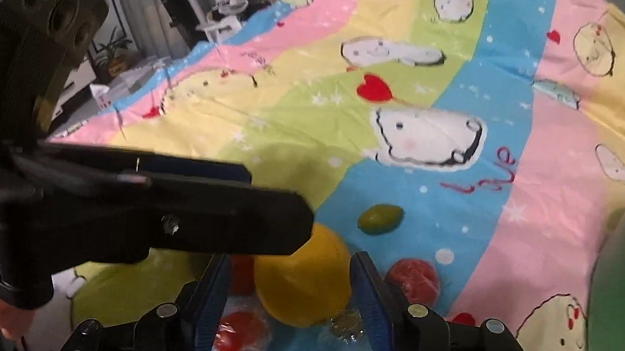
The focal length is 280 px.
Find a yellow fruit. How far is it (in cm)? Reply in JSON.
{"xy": [303, 289], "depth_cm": 12.4}
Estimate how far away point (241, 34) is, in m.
0.492
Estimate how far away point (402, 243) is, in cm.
17.4
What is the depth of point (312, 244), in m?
0.134
